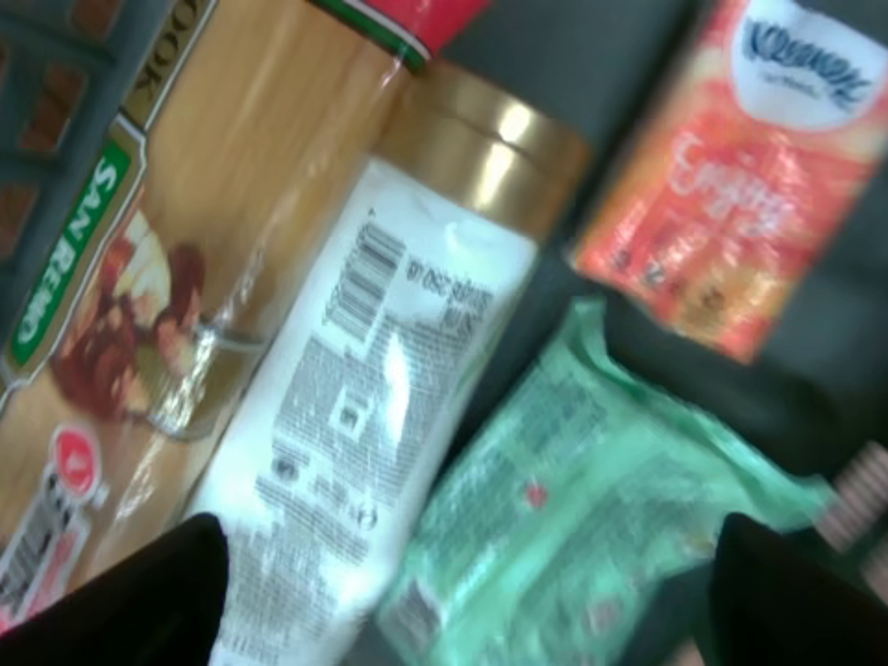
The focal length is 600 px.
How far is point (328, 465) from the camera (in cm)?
15.1
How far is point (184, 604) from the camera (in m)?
0.079
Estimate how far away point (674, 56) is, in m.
0.155
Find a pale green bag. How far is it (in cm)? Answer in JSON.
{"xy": [598, 481], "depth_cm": 15.6}
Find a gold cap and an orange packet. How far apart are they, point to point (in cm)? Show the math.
Gold cap: pixel (500, 158), depth ≈ 12.8 cm
Orange packet: pixel (796, 98), depth ≈ 13.1 cm
Difference in the image plane ≈ 6.7 cm
Depth difference = 13.1 - 12.8 = 0.3 cm
Straight-line distance = √(difference in the image plane² + depth difference²) = √(6.7² + 0.3²) = 6.7 cm
